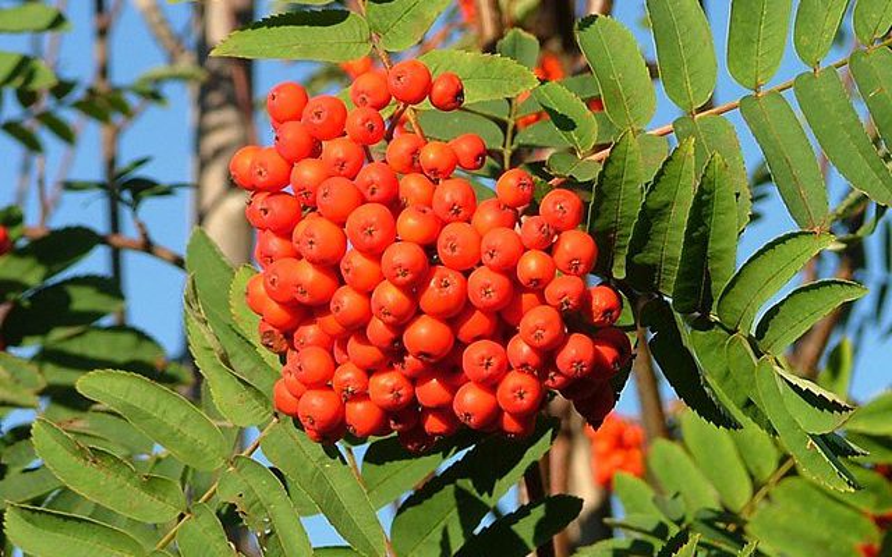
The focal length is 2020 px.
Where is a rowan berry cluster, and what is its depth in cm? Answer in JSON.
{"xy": [417, 275], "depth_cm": 44.1}
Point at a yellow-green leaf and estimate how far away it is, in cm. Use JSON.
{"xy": [159, 415], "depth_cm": 48.8}
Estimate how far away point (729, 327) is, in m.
0.449
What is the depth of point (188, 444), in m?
0.489
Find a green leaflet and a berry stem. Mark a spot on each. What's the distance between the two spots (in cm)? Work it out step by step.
Green leaflet: at (707, 242), depth ≈ 44.4 cm
Berry stem: at (388, 67), depth ≈ 48.5 cm
Offset in the image plane ≈ 8.3 cm
Depth offset = 48.5 - 44.4 = 4.1 cm
Total distance = sqrt(offset in the image plane^2 + depth offset^2) = sqrt(8.3^2 + 4.1^2) = 9.3 cm
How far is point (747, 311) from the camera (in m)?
0.445
